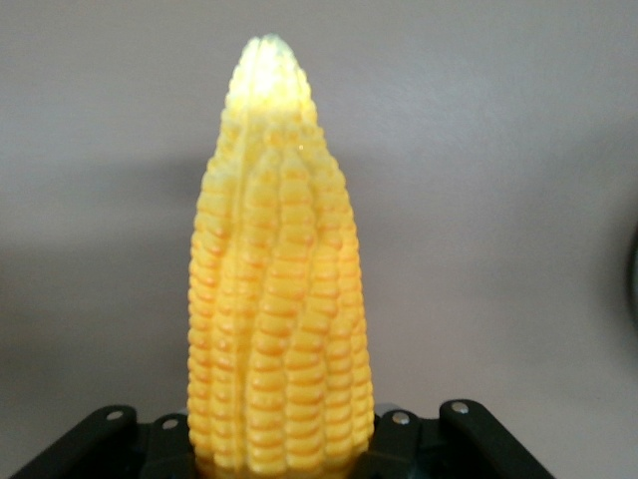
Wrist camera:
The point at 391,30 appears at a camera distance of 25.9 centimeters.
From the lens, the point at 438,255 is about 29.4 centimeters away.
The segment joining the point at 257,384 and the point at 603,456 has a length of 38.2 centimeters.
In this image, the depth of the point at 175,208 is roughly 29.6 centimeters.
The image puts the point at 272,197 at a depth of 9.2 centimeters.
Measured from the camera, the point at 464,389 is 32.1 centimeters away.
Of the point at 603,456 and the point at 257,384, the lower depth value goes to the point at 257,384.
